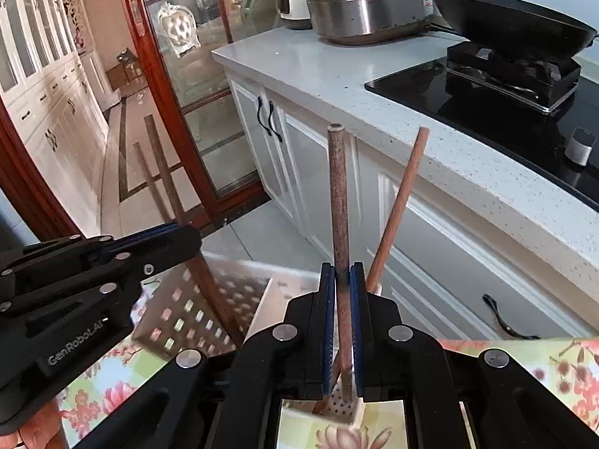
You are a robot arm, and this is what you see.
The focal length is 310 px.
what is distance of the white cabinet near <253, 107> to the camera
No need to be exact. 0.91 m
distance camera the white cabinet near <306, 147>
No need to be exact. 0.71 m
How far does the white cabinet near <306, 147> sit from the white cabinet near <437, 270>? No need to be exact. 0.41 m
